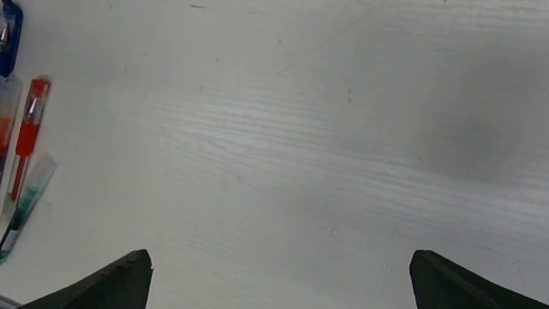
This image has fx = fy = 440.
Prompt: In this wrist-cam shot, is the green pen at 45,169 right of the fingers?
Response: No

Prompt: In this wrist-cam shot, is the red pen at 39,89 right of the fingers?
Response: No

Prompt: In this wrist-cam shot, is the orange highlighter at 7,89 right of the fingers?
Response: No

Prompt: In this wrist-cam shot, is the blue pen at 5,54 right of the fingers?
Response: No

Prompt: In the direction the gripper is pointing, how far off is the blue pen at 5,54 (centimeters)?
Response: 19 centimeters

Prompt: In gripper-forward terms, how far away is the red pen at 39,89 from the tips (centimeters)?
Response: 17 centimeters

